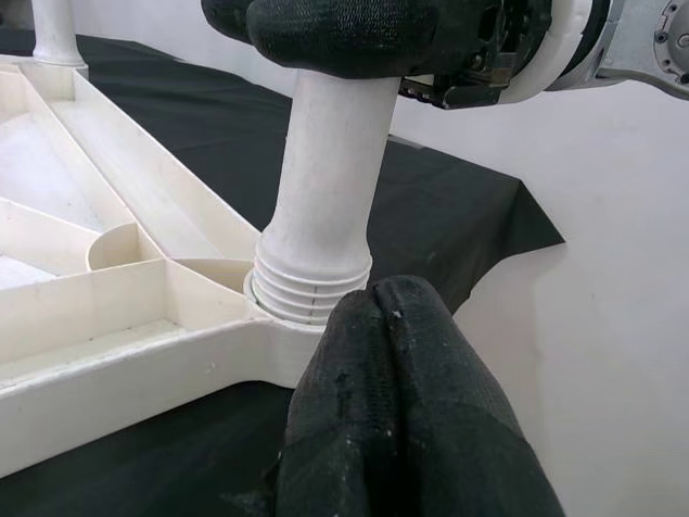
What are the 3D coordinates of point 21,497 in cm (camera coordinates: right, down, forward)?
(-10.5, 7.8, 14.4)

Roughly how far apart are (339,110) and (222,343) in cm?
10.5

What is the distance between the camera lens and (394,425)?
0.199 ft

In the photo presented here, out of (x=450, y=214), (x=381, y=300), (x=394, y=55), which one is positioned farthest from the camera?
(x=450, y=214)

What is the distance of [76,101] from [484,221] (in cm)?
48.3

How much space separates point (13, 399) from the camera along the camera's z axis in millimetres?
134

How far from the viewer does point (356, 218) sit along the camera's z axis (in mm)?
198

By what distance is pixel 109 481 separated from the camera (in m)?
0.15

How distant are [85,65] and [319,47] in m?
0.51

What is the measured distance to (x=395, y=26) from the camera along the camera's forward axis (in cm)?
12.6

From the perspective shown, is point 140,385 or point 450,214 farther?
point 450,214

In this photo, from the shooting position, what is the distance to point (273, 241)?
0.20 metres

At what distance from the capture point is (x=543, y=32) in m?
0.17

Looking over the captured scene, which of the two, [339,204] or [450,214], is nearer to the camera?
[339,204]

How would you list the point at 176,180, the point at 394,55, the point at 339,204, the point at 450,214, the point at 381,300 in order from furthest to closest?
the point at 450,214, the point at 176,180, the point at 339,204, the point at 394,55, the point at 381,300

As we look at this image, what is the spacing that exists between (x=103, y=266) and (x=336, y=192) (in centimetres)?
13.7

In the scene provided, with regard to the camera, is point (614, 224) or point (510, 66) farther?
point (614, 224)

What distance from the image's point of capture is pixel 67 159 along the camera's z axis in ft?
1.16

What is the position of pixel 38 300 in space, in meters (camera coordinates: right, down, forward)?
(-0.130, 0.018, 0.187)

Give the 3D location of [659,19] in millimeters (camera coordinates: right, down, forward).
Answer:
(134, -102, 184)

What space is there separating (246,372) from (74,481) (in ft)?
0.24

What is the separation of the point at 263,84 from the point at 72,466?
79.4 cm

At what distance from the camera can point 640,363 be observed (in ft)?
1.93
